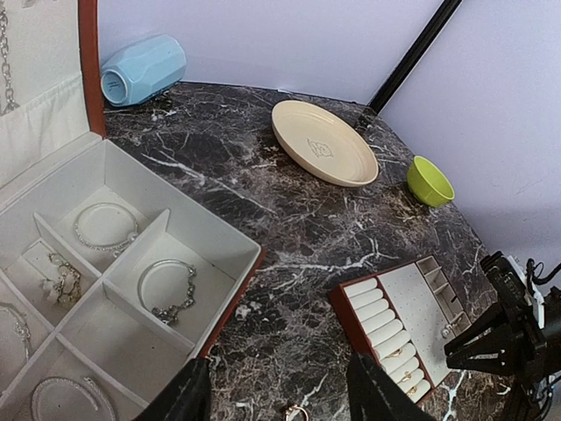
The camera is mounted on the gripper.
1. What is the depth value of the point at [147, 234]?
Roughly 22.5 cm
2. What distance is the point at [405, 350] from the camera at?
Roughly 27.1 cm
3. Is the point at [434, 359] nearer to the camera than the point at [417, 62], or the other way round?
The point at [434, 359]
4. Quick one: the point at [202, 231] nearer the lens than the point at [441, 358]? Reply YES or NO.
YES
5. Report the point-to-point distance between the point at [434, 359] and the point at [441, 358].
Roughly 1.5 cm
6. How far does the point at [202, 231] sit from the point at [138, 218]?
Roughly 7.0 cm
